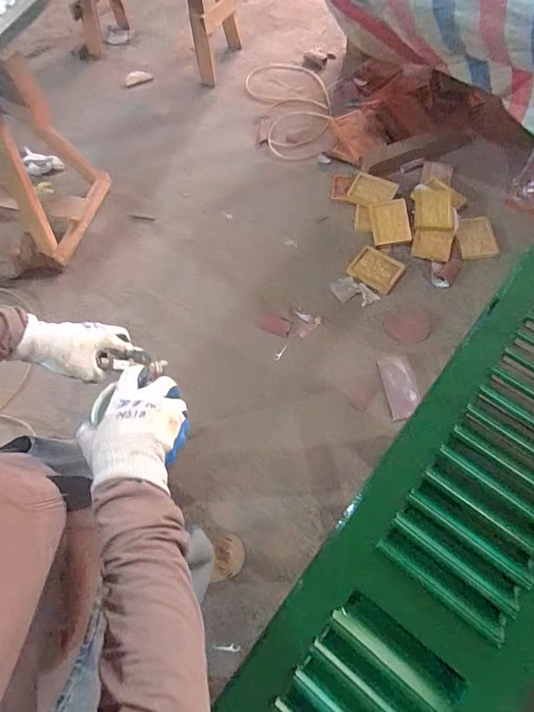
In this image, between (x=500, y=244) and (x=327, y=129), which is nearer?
(x=500, y=244)

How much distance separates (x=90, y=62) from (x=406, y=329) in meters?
2.16

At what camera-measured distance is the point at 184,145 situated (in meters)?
1.90

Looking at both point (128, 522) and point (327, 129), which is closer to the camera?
point (128, 522)

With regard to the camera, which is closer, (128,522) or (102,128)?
(128,522)

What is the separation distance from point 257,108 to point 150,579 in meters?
2.09

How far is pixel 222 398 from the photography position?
1.42 metres

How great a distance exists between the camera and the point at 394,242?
1564mm

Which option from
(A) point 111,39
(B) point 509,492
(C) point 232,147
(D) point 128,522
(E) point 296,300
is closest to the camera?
(D) point 128,522

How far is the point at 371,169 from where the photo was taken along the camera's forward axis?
1681 mm

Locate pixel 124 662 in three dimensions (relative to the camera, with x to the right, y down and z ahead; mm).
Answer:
(-96, 207, 285)

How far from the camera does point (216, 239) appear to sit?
1663 millimetres

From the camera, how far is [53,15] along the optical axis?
2.16m

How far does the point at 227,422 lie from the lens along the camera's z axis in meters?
1.38

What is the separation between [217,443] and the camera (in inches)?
52.85

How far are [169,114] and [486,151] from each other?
141.3 cm

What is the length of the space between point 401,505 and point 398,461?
6.6cm

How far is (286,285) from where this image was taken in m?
1.55

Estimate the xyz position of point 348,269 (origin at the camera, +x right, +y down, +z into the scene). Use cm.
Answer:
(29.8, -31.8, 154.4)

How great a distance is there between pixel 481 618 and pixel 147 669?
1.441 ft

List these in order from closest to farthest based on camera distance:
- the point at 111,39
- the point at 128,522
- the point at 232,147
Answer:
the point at 128,522 < the point at 232,147 < the point at 111,39

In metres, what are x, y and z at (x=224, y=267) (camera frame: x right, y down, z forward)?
(-0.164, -0.340, 1.610)

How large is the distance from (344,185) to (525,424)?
4.300 feet
